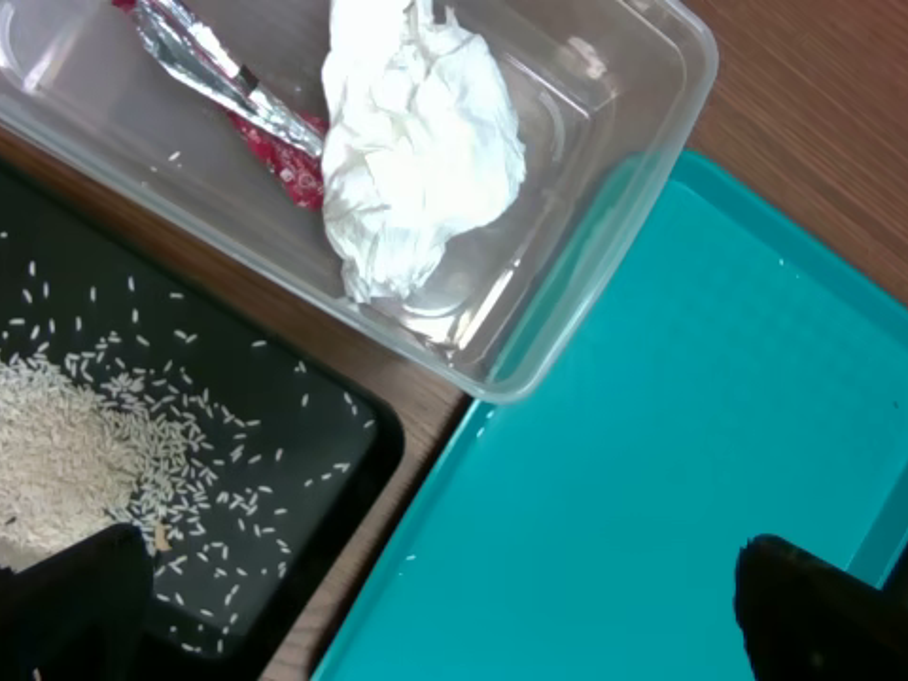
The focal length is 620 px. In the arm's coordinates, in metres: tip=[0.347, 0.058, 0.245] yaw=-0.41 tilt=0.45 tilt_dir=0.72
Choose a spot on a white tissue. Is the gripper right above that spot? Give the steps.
White tissue: at (426, 150)
Going straight down, the gripper lands at: (352, 382)
Offset right in the picture ≈ 0.032 m
Offset up in the picture ≈ 0.117 m
Picture right, in the arm's axes = (cos(yaw), sin(yaw)) = (cos(-0.41), sin(-0.41)) = (0.917, -0.399)
Picture up, in the arm's axes = (-sin(yaw), cos(yaw)) = (0.399, 0.917)
Move = offset right * picture right + offset up * picture up = 0.032 * (0.917, -0.399) + 0.117 * (0.399, 0.917) = (0.076, 0.095) m
Goal = tip + move = (0.347, 0.058) + (0.076, 0.095) = (0.423, 0.153) m
Length of the move = sqrt(0.076^2 + 0.095^2) = 0.122 m
Lined up (within 0.02 m)? 0.122 >= 0.02, so no
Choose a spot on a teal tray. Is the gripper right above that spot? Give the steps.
Teal tray: at (750, 407)
Going straight down, the gripper lands at: (352, 382)
Offset right in the picture ≈ 0.250 m
Offset up in the picture ≈ -0.020 m
Picture right, in the arm's axes = (cos(yaw), sin(yaw)) = (cos(-0.41), sin(-0.41)) = (0.917, -0.399)
Picture up, in the arm's axes = (-sin(yaw), cos(yaw)) = (0.399, 0.917)
Move = offset right * picture right + offset up * picture up = 0.250 * (0.917, -0.399) + (-0.020) * (0.399, 0.917) = (0.221, -0.118) m
Goal = tip + move = (0.347, 0.058) + (0.221, -0.118) = (0.568, -0.060) m
Length of the move = sqrt(0.221^2 + (-0.118)^2) = 0.251 m
Lined up (within 0.02 m)? 0.251 >= 0.02, so no
